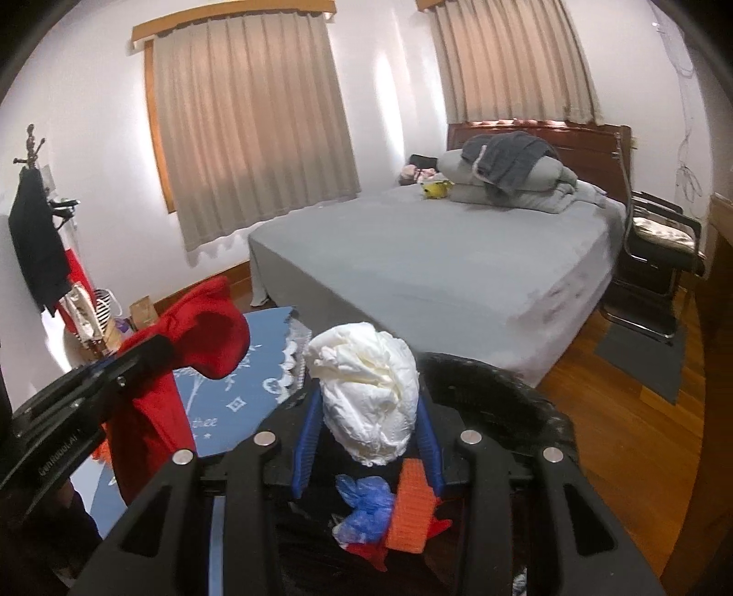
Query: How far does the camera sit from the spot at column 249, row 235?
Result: 1.711 m
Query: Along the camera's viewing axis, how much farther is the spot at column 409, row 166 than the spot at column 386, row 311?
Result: 2.050 m
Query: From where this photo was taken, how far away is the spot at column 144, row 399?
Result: 0.106 m
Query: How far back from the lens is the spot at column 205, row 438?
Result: 0.307 m
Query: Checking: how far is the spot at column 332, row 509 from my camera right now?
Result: 0.314 m
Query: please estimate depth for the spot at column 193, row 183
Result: 1.692 m
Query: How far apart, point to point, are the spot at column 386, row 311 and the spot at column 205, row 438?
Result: 0.451 m
